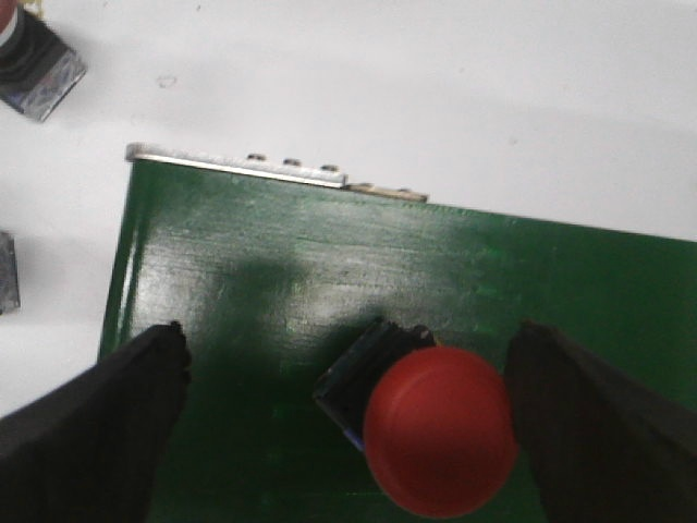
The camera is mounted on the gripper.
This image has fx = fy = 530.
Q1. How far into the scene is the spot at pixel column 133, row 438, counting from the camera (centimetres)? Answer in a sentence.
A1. Looking through the camera, the spot at pixel column 133, row 438 is about 9.1 centimetres away.

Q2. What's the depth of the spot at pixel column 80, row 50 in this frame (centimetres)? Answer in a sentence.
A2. In camera coordinates, the spot at pixel column 80, row 50 has a depth of 25.9 centimetres.

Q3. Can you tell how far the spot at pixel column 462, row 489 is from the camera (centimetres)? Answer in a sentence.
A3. From the viewpoint of this photo, the spot at pixel column 462, row 489 is 12.2 centimetres away.

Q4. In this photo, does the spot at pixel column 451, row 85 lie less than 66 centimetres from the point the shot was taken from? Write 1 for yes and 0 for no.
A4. 1

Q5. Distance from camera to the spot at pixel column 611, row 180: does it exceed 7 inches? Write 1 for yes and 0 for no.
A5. 1

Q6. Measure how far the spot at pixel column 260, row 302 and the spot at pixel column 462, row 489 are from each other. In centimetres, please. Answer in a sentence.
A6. In the real scene, the spot at pixel column 260, row 302 and the spot at pixel column 462, row 489 are separated by 10.0 centimetres, point to point.

